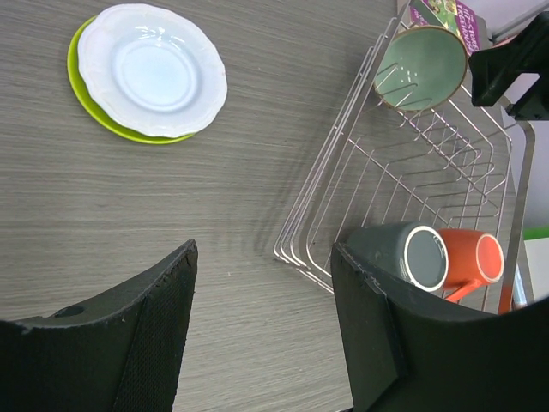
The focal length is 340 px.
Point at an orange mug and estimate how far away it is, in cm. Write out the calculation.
Position in the image: (475, 253)
Edges: (470, 230), (474, 289)
Apparent size = sqrt((474 - 470)^2 + (289 - 230)^2) = 59 px
Physical size ≈ 6.9 cm
Distance from the camera = focal length * physical size / apparent size = 340 * 6.9 / 59 = 39.8 cm
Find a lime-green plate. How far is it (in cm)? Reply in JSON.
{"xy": [92, 107], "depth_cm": 31.8}
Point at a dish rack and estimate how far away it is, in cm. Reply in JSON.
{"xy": [433, 166], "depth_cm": 57.4}
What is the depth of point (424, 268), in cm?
35.7
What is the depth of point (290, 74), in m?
0.462
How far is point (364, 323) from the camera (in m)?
0.100
